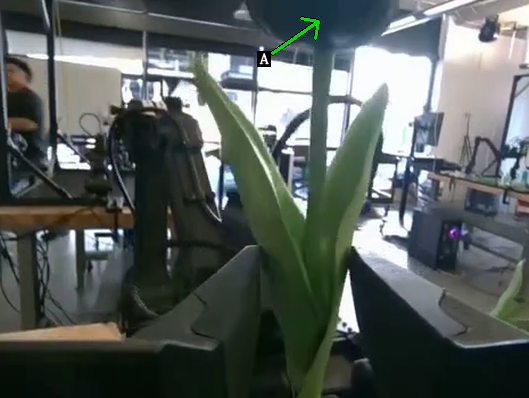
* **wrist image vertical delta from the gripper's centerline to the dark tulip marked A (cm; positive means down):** -6.6
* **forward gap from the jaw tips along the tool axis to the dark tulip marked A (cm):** 1.1
